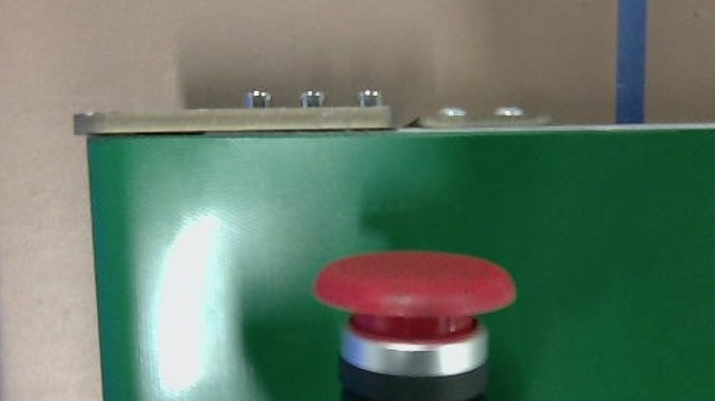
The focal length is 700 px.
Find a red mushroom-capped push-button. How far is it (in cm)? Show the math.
Location: (400, 293)
Edge pixels: (317, 295), (514, 295)
Size in pixels = 514 − 317 = 197 px
Physical size ≈ 4.1 cm
Depth = focal length × physical size ÷ size in pixels = 700 × 4.1 ÷ 197 = 14.6 cm
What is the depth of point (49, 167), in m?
0.243
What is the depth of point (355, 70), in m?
0.240
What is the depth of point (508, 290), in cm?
14.5
